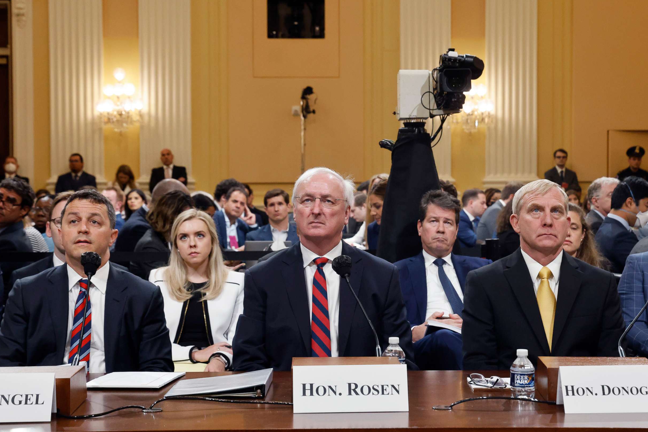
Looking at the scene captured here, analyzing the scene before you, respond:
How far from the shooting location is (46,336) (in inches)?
97.8

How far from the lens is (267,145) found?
10937 millimetres

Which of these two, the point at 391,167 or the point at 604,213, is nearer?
the point at 391,167

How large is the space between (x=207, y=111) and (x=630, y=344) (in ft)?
28.4

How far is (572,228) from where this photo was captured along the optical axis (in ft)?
12.4

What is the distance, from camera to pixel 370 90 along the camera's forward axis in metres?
10.9

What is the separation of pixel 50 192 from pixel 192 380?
9.05 meters

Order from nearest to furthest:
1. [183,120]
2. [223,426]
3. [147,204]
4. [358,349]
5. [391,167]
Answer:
[223,426] < [358,349] < [391,167] < [147,204] < [183,120]

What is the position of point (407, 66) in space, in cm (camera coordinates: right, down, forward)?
(122, -219, 1082)

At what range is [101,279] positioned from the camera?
2.60 m

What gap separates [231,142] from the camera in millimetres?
10914

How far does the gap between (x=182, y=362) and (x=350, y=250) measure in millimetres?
1127

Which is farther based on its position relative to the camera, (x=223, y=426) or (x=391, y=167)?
(x=391, y=167)

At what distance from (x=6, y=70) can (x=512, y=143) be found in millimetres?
7692

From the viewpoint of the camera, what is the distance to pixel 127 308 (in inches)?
101

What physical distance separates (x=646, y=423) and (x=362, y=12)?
9.90 meters

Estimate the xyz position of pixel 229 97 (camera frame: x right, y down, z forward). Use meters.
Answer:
(-1.39, -1.74, 10.89)

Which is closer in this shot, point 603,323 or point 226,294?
point 603,323

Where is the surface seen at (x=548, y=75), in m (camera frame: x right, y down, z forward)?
(3.33, -2.09, 11.01)

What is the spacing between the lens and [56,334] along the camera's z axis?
8.17ft

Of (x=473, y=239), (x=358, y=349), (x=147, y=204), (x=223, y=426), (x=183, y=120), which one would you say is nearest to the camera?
(x=223, y=426)

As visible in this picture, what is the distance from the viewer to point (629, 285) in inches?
122

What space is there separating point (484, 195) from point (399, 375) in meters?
6.04
